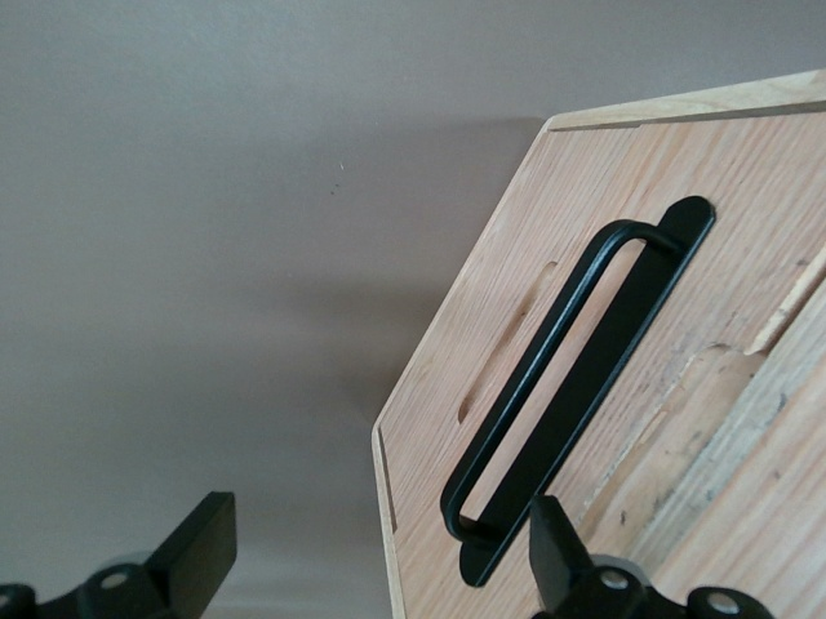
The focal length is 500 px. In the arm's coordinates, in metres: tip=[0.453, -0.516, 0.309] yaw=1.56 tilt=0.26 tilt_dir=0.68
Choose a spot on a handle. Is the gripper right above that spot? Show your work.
Handle: pixel (567, 387)
Where the gripper would land: (343, 255)
Error right in the image ≈ 0.094 m
Error up in the image ≈ -0.009 m
Image right, in the arm's axes = (cos(yaw), sin(yaw)) = (cos(1.56), sin(1.56)) = (0.011, 1.000)
Image up, in the arm's axes = (-sin(yaw), cos(yaw)) = (-1.000, 0.011)
Move = error right × image right + error up × image up = 0.094 × (0.011, 1.000) + (-0.009) × (-1.000, 0.011) = (0.010, 0.094) m
Target = tip + move = (0.453, -0.516) + (0.010, 0.094) = (0.463, -0.422) m
Length of the move = √(0.010² + 0.094²) = 0.095 m
Lined up (within 0.02 m)? 0.095 ≥ 0.02, so no
